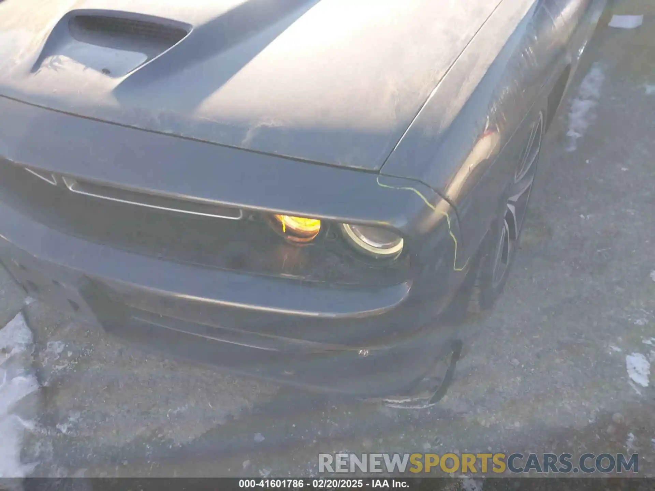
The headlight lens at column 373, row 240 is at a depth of 1.6 m.
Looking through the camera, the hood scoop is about 1.8 m away.
